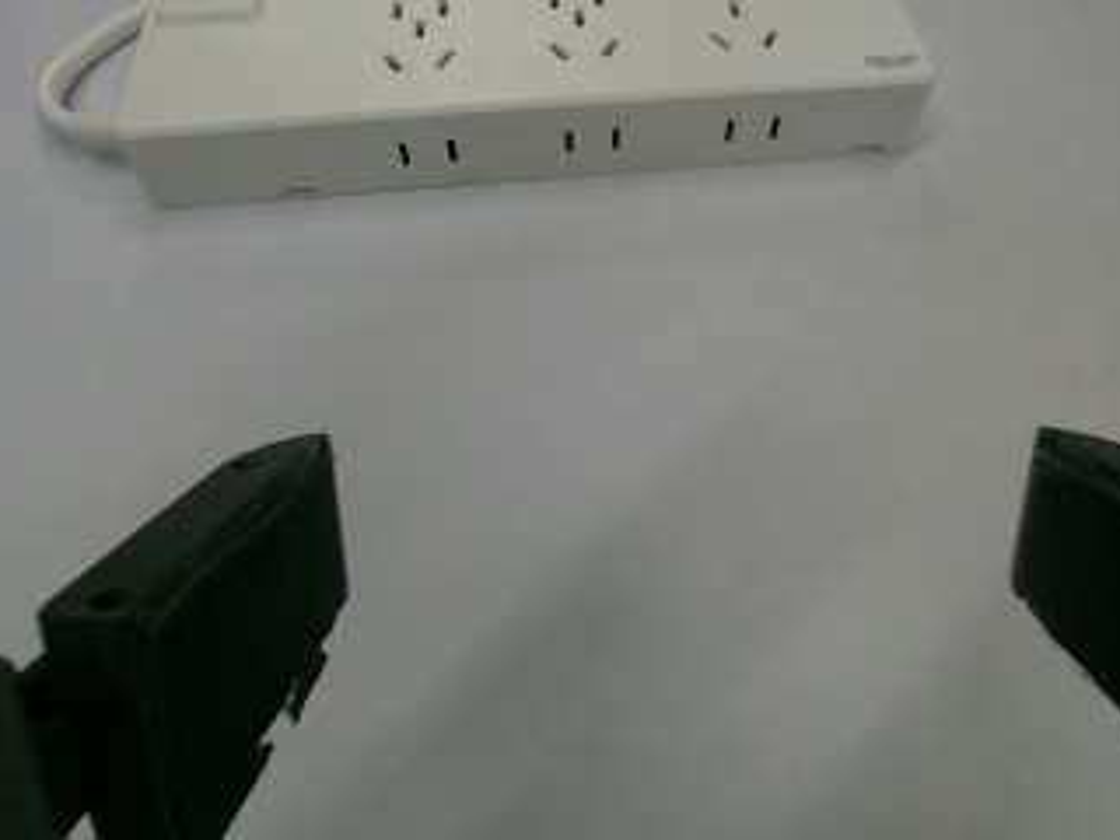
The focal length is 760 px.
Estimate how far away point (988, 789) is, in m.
0.139
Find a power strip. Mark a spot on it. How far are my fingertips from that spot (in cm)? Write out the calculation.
Where the fingertips would meet: pixel (663, 470), depth ~ 11.4 cm
Power strip: pixel (523, 89), depth ~ 19.6 cm
Forward = object depth - fingertip depth = 19.6 - 11.4 = 8.2 cm
Right of the fingertips ~ -2.9 cm
Down from the fingertips ~ -9.3 cm
Distance = sqrt(forward**2 + right**2 + down**2) = sqrt(8.2**2 + (-2.9)**2 + (-9.3)**2) = 12.7 cm
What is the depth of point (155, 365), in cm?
18.4
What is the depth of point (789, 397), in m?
0.180
